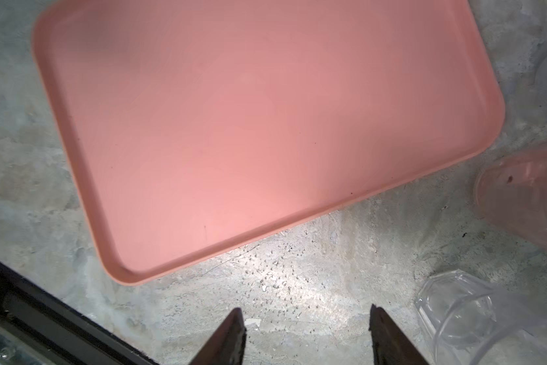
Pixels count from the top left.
Left/right offset of the tray at (x=239, y=116) with respect to the end effector in centimeters? Round it. Tell me briefly.
=> Should be 6 centimeters to the left.
I'm the arm. In my wrist camera, how far is the tray at (x=239, y=116) above or below where I'm pointing in centimeters? Round it. Answer in a sentence.
=> The tray at (x=239, y=116) is 6 centimeters up.
In gripper-forward terms, how far away is the tray at (x=239, y=116) from the tips in centimeters? Round it. Tell me briefly.
=> About 16 centimeters.
